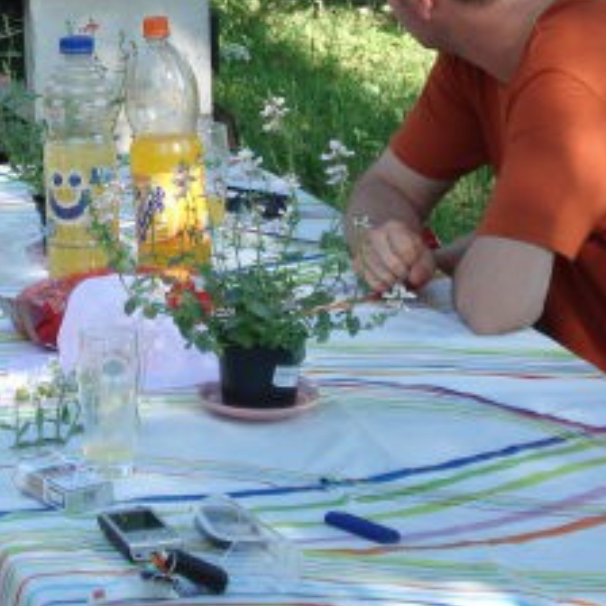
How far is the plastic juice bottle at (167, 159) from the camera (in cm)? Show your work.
Opposite edges: (154, 15), (175, 272)
Physical size ≈ 38.3 cm
Apparent size = √((175 - 154)² + (272 - 15)²) = 258 px
Focal length ≈ 2270 px
Depth = focal length · physical size / apparent size = 2270 · 38.3 / 258 = 337.0 cm
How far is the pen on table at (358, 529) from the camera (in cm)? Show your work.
Opposite edges: (324, 514), (399, 541)
Physical size ≈ 8.2 cm
Apparent size = √((399 - 324)² + (541 - 514)²) = 80 px
Depth = focal length · physical size / apparent size = 2270 · 8.2 / 80 = 232.7 cm
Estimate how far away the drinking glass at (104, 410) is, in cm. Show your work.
Opposite edges: (108, 324), (108, 477)
Physical size ≈ 17.3 cm
Apparent size = 477 - 324 = 153 px
Depth = focal length · physical size / apparent size = 2270 · 17.3 / 153 = 256.7 cm
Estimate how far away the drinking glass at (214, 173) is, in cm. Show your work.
Opposite edges: (215, 117), (222, 224)
Physical size ≈ 16.9 cm
Apparent size = √((222 - 215)² + (224 - 117)²) = 107 px
Depth = focal length · physical size / apparent size = 2270 · 16.9 / 107 = 358.5 cm
